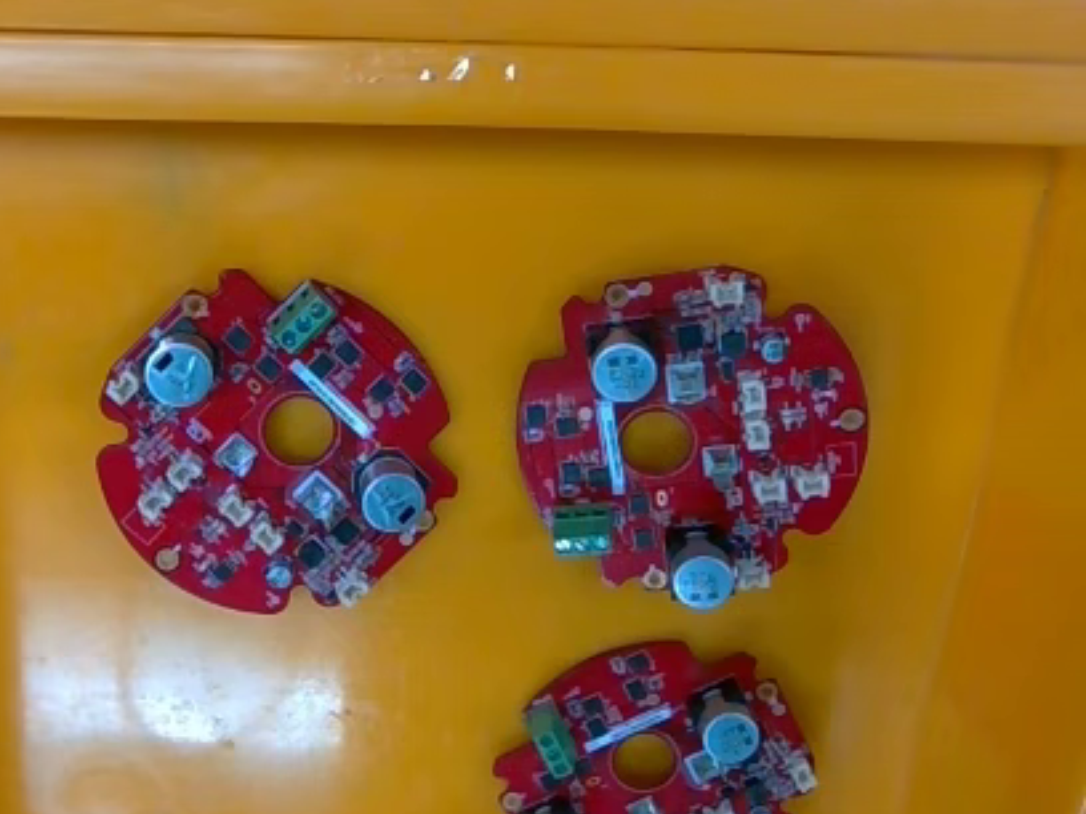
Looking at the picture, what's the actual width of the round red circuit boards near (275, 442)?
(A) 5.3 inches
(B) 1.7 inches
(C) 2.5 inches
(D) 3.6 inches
D
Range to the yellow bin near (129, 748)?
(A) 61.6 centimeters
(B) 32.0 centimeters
B
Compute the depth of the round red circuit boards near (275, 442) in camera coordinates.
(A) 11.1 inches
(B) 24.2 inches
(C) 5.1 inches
A
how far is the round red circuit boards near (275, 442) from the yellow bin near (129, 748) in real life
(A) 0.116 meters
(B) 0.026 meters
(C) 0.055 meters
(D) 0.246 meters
A
